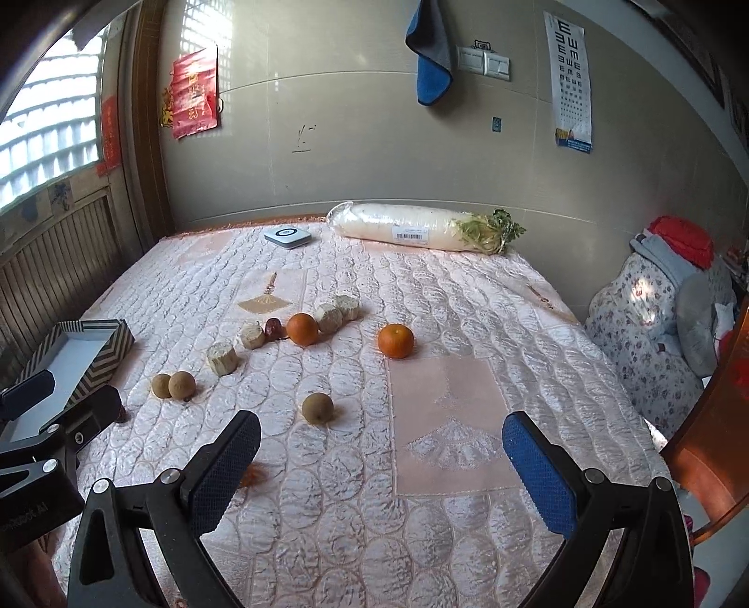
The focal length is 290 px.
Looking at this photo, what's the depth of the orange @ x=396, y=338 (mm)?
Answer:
262 millimeters
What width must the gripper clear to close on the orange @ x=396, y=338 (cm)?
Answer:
3.3 centimeters
